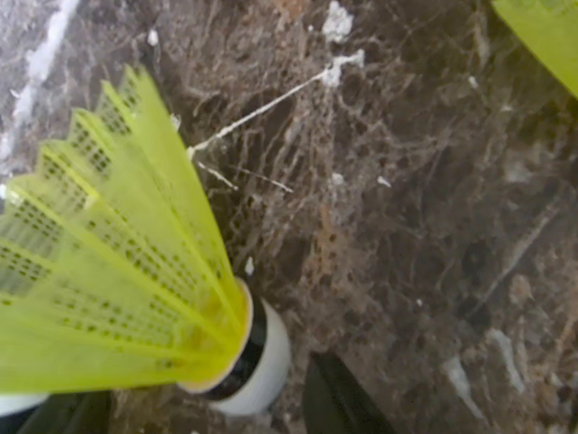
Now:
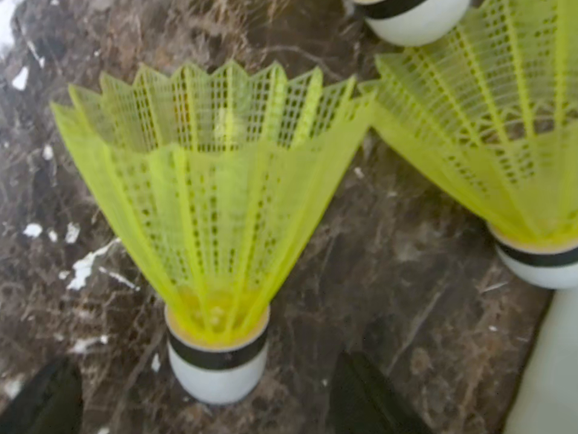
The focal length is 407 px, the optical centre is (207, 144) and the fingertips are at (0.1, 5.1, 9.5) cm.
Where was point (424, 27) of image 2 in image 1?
out of view
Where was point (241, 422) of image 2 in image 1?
[331, 335]
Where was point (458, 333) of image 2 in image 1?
[562, 263]
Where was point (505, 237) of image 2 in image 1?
out of view
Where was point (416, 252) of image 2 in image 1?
[526, 173]
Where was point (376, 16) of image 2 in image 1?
out of view
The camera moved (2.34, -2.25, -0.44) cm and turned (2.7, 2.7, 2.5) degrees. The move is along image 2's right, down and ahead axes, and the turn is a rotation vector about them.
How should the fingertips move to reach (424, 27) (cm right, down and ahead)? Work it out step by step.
Same point in image 1: out of view, so can't triangulate
Estimated depth ≈ 10.4 cm
Right of the camera ≈ 5.6 cm
Down from the camera ≈ -2.8 cm
From the fingertips = (right, down, depth) − fingertips = (5.6, -2.8, 10.4) − (0.1, 5.1, 9.5) = (5.5, -7.9, 0.9) cm
Is that point where the fingertips would close? no
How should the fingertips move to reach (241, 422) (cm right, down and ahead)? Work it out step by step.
Same point in image 1: (331, 335)
Lens distortion: small
Corrected for the turn = (331, 335) rotated by (-2.7, -2.7, -2.5) degrees = (322, 351)
Disparity in x = 322 − 241 = 81 px
Pixels from centre = 322 − 207 = 115 px
Depth = (focal length × move right − pixels from centre × move ahead) ÷ disparity = (407 × 2.34 − 115 × (-0.44)) ÷ 81 = (952.38 − (-50.6)) ÷ 81 = 1002.98 ÷ 81 = 12.4 cm
Right of the camera ≈ 1.0 cm
Down from the camera ≈ 8.0 cm
From the fingertips = (right, down, depth) − fingertips = (1.0, 8.0, 12.4) − (0.1, 5.1, 9.5) = (0.9, 2.9, 2.9) cm
Is that point where the fingertips would close? no
